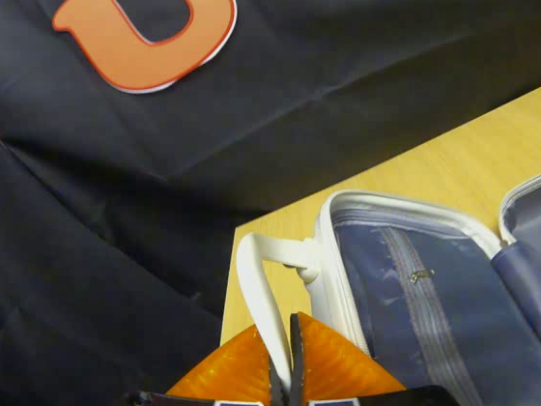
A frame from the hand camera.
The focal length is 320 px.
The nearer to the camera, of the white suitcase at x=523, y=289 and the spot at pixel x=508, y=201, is the white suitcase at x=523, y=289.
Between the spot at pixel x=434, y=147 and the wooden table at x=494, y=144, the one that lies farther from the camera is the spot at pixel x=434, y=147.
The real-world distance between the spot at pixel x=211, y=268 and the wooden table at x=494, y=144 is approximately 675 millimeters.
